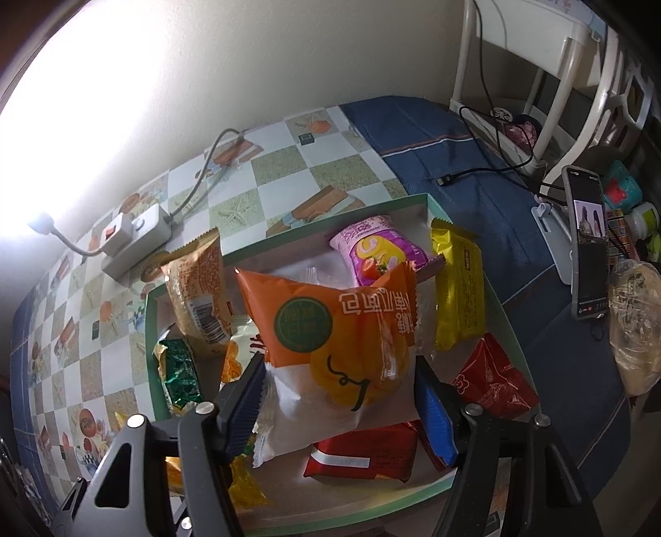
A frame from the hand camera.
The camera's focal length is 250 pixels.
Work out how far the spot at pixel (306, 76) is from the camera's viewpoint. 0.280 metres, roughly.
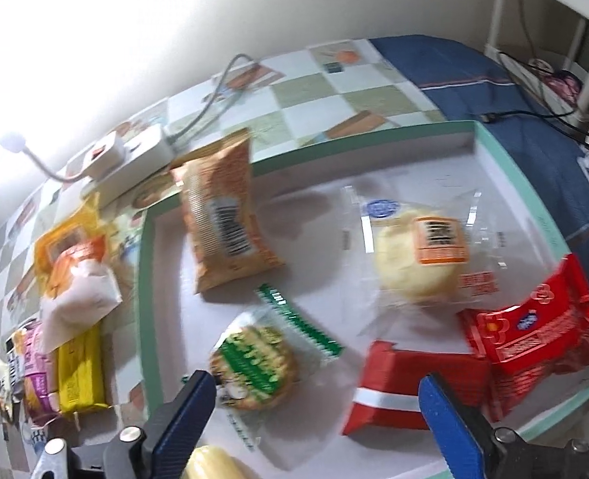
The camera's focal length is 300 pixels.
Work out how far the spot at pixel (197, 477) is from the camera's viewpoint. 0.115 metres, roughly.
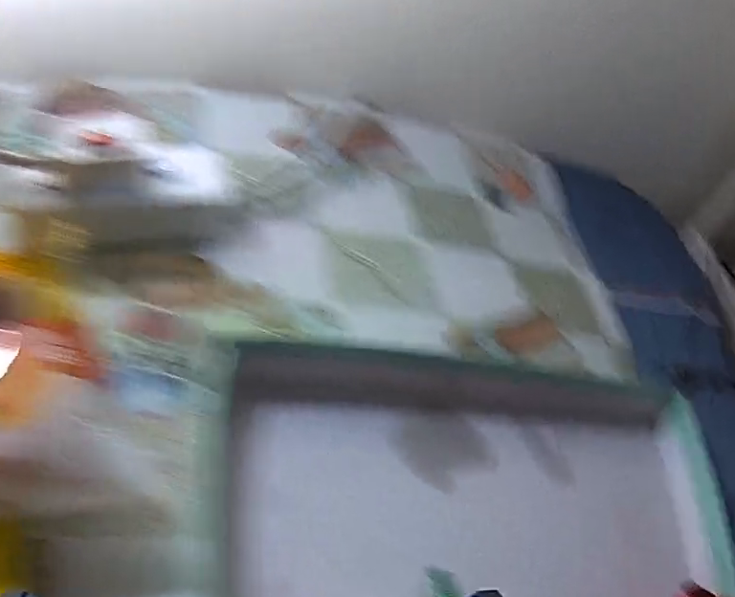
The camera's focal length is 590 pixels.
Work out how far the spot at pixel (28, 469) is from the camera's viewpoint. 0.161 metres, roughly.
